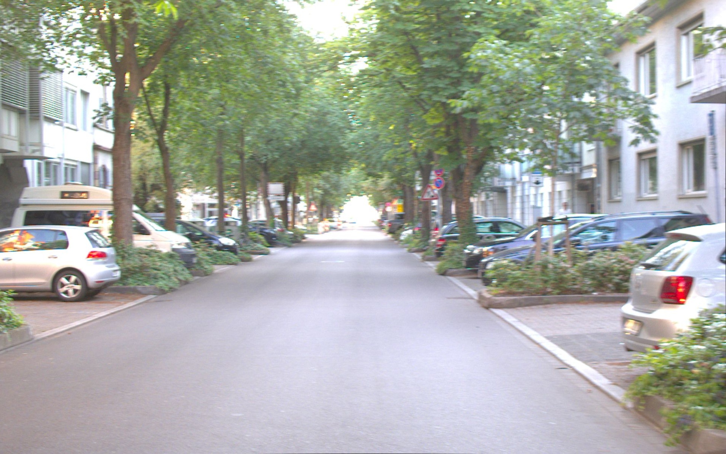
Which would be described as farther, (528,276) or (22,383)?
(528,276)

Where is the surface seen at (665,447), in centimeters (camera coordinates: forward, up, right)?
(900, -155, 212)

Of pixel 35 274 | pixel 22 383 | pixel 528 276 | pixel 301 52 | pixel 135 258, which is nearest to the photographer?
pixel 22 383

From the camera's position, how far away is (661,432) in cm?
955

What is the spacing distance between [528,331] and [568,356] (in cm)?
364

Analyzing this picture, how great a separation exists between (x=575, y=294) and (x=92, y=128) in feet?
108

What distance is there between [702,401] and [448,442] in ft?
5.82

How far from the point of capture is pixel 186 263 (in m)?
31.0

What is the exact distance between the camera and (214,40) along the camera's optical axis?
34.0 m

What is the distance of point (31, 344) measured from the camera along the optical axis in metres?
16.7

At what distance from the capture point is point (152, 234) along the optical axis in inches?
1321

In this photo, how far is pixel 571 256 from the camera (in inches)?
939

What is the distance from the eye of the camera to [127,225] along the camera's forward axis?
29.7 metres

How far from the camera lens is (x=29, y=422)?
1008 cm

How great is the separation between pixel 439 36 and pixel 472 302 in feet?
46.9

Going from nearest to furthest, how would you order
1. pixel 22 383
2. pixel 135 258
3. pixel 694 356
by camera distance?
pixel 694 356
pixel 22 383
pixel 135 258

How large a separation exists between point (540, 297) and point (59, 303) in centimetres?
933

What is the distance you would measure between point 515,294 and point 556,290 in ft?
4.19

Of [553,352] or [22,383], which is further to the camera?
[553,352]

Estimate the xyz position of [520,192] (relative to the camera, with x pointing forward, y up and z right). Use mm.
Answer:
(78572, 1829, 9729)

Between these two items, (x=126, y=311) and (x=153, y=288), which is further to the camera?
(x=153, y=288)

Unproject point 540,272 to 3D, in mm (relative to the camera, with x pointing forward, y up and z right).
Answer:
(22049, -853, 3066)

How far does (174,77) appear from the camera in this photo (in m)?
34.8
